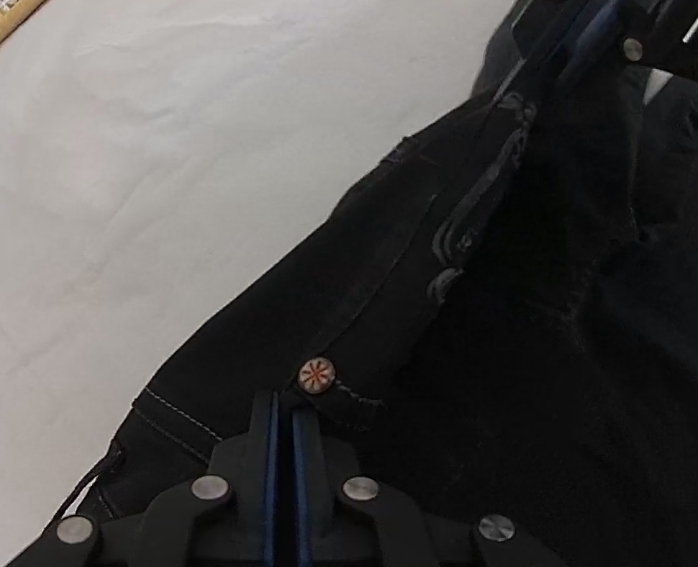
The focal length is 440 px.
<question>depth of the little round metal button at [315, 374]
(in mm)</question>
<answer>Its depth is about 130mm.</answer>
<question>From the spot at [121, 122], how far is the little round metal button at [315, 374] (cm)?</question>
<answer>The distance is about 32.3cm.</answer>
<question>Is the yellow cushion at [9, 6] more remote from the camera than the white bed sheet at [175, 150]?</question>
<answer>yes</answer>
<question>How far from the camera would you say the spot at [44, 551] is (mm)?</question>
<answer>Its depth is about 52mm.</answer>
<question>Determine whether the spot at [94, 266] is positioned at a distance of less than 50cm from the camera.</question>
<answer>yes</answer>
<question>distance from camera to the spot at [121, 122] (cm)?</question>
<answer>The camera is 33.2cm from the spot at [121, 122].</answer>
